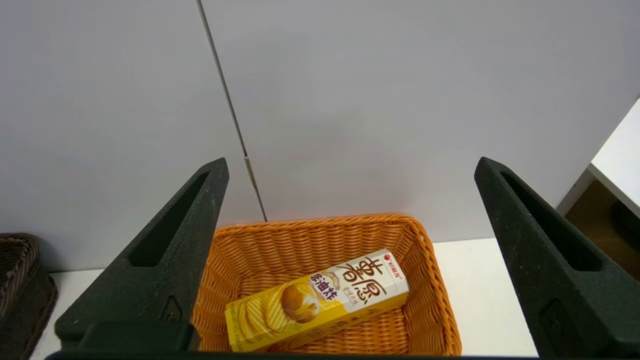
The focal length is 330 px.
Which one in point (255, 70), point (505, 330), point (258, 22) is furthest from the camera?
point (505, 330)

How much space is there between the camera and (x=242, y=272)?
474 millimetres

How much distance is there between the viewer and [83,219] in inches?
16.48

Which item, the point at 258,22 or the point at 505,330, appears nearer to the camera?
the point at 258,22

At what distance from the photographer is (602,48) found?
0.996ft

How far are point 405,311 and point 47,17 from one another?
0.47 metres

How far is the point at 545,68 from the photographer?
1.028 feet

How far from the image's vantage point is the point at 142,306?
0.06m

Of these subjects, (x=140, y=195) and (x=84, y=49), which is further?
(x=140, y=195)

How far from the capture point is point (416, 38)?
0.929 feet

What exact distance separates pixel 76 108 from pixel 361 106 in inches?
10.82

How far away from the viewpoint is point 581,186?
679 mm

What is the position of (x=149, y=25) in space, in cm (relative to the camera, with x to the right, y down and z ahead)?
(-13.9, -12.6, 25.9)

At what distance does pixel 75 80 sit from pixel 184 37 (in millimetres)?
111

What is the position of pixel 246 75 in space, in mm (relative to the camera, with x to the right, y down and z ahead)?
(-70, -97, 296)

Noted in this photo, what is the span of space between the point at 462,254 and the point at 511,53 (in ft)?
1.03

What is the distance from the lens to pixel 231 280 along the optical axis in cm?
45.5

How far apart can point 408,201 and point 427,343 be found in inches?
6.84

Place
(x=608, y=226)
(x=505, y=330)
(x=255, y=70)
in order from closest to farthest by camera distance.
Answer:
1. (x=255, y=70)
2. (x=505, y=330)
3. (x=608, y=226)

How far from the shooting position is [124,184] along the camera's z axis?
379 mm

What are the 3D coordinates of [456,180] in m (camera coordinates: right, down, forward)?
(0.173, -0.002, 0.419)

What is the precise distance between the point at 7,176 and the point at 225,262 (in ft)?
0.86

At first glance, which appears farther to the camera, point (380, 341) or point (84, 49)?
point (380, 341)
